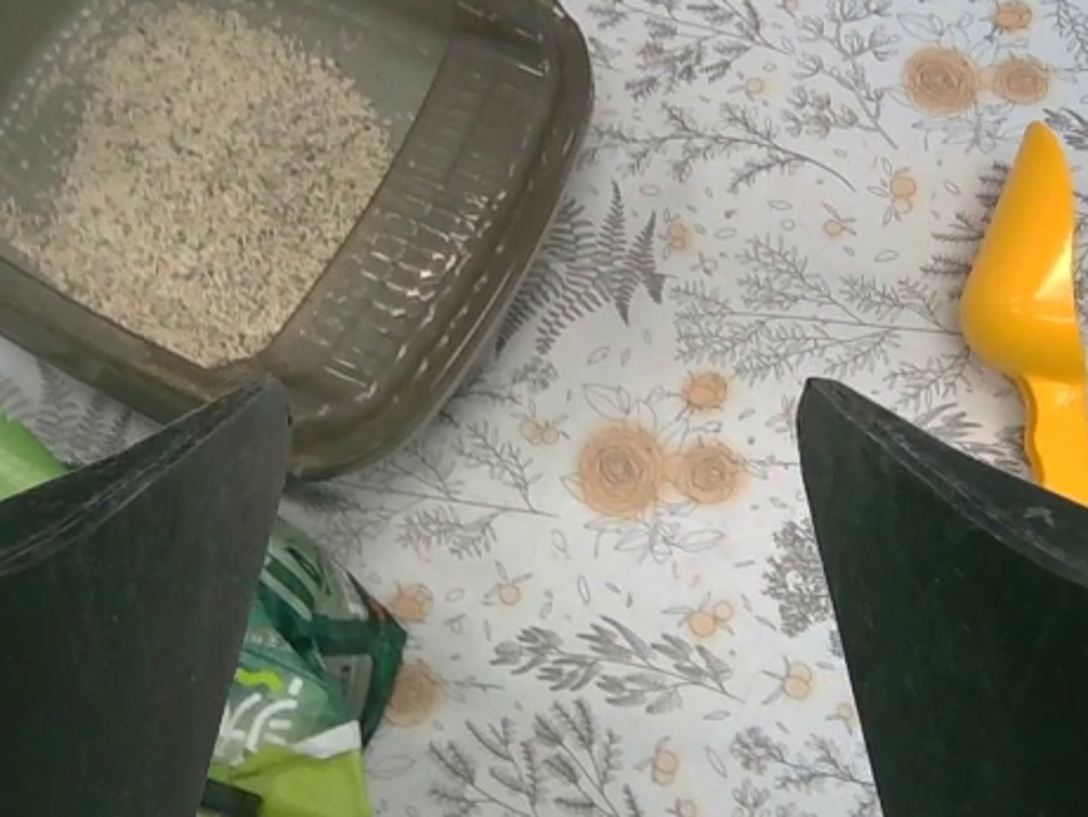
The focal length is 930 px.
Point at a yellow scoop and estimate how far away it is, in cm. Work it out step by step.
Location: (1018, 293)
Opposite edges: (963, 322), (1076, 314)
Size in pixels = sqrt((1076 - 963)**2 + (322 - 314)**2) = 113 px
Physical size ~ 4.7 cm
Distance = focal length * physical size / size in pixels = 930 * 4.7 / 113 = 38.7 cm
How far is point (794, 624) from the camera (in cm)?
41.4
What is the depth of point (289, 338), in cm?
39.6
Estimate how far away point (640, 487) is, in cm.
44.0
